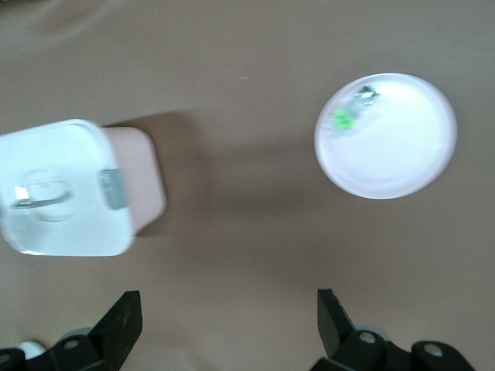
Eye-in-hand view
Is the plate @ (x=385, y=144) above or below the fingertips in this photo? above
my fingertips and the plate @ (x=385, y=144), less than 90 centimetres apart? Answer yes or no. yes
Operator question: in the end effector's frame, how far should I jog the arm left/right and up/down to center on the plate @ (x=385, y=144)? right by 22.0 centimetres, up by 8.9 centimetres
